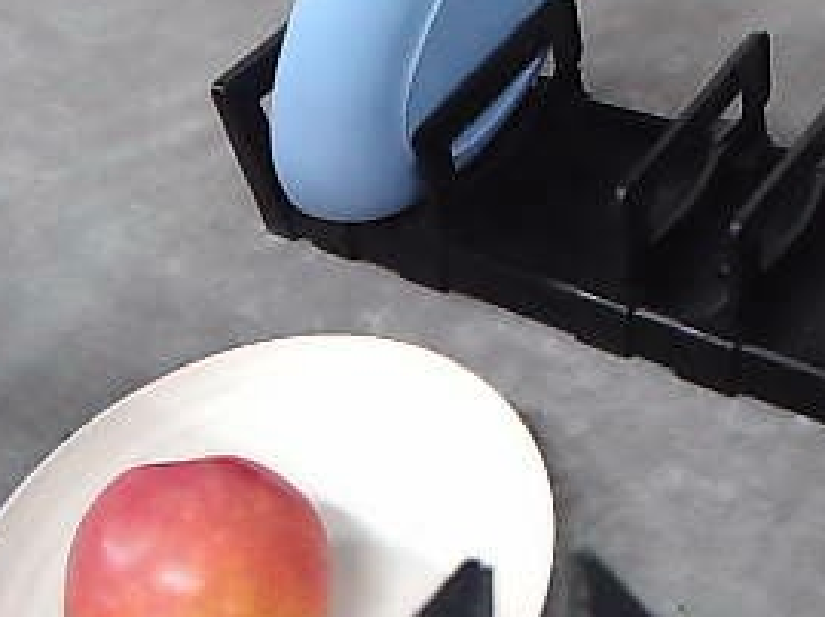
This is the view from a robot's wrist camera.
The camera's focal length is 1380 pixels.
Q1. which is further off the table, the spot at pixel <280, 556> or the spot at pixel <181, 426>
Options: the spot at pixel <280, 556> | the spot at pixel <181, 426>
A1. the spot at pixel <280, 556>

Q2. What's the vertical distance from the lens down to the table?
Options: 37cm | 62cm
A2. 37cm

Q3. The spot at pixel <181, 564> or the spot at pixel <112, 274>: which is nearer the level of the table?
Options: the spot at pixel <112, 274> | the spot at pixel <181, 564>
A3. the spot at pixel <112, 274>

